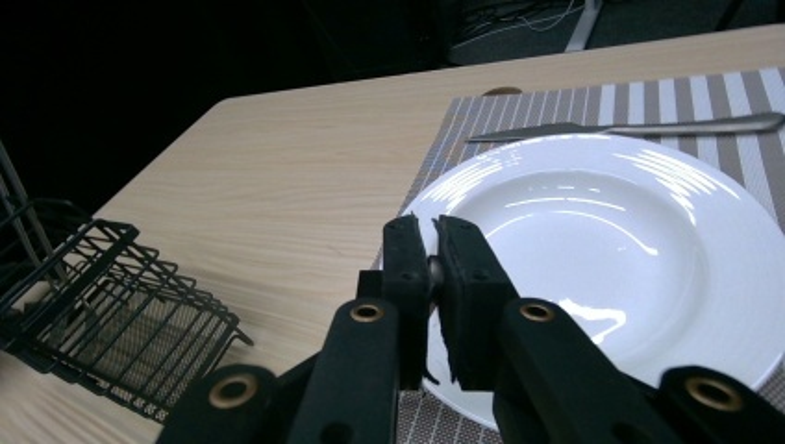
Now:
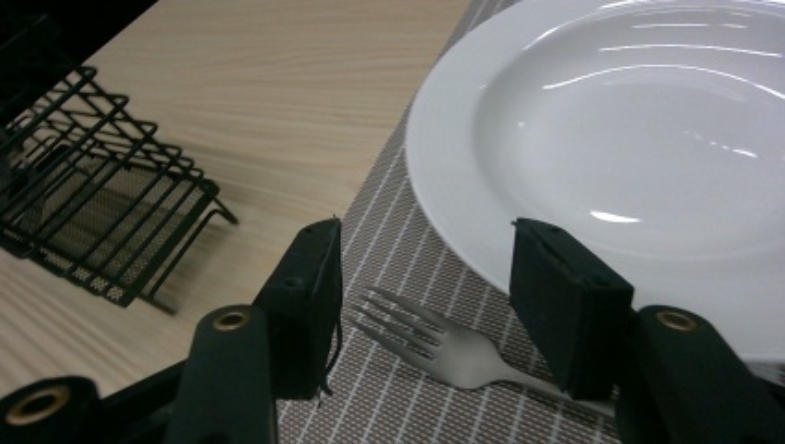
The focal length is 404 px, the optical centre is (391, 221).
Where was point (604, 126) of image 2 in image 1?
[521, 259]
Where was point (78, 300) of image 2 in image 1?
[123, 417]
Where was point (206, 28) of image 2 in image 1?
[219, 165]
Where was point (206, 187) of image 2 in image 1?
[229, 320]
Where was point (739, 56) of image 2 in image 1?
[604, 208]
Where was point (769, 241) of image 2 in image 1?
[621, 349]
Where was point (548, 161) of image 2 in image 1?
hidden
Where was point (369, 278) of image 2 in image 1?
hidden
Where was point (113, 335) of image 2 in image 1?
out of view
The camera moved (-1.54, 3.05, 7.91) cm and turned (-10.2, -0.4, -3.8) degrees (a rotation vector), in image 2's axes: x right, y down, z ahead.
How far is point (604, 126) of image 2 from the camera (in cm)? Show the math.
Same point in image 1: (521, 259)
Lens distortion: small
Without the rotation = (521, 259) rotated by (10.2, 0.4, 3.8) degrees = (523, 196)
Shift in x = 523 − 604 = -81 px
Pixels from centre = 523 − 391 = 132 px
Depth = (focal length × move right − pixels from centre × move ahead) / shift = (404 × (-1.54) − 132 × 7.91) / (-81) = (-622.16 − 1044.12) / (-81) = -1666.28 / (-81) = 20.6 cm
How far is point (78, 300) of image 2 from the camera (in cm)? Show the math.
Same point in image 1: (123, 417)
Lens distortion: small
Without the rotation = (123, 417) rotated by (10.2, 0.4, 3.8) degrees = (134, 317)
Shift in x = 134 − 78 = 56 px
Pixels from centre = 134 − 391 = -257 px
Depth = (focal length × move right − pixels from centre × move ahead) / shift = (404 × (-1.54) − (-257) × 7.91) / 56 = (-622.16 − (-2032.87)) / 56 = 1410.71 / 56 = 25.2 cm
